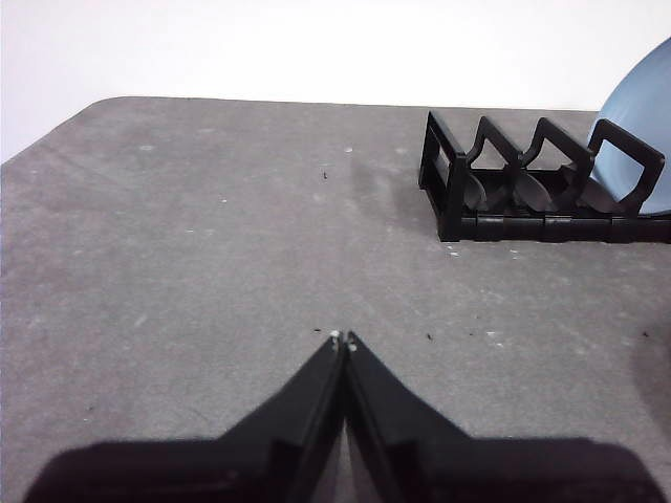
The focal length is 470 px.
What's the depth to the point at (36, 249)? [cm]
Roughly 36.1 cm

What's the camera's distance to the point at (479, 217)? [cm]
Roughly 39.9 cm

Check which of the point at (303, 214) and the point at (372, 414) is farther from the camera.
The point at (303, 214)

Compare the depth of the point at (588, 163) and the point at (491, 131). Which is farther?
The point at (491, 131)

how far apart the point at (36, 249) and the point at (540, 290)
[cm]
Roughly 37.7 cm

Check whether the distance from the camera to the point at (540, 290) is below 20 cm. (Y/N)
N

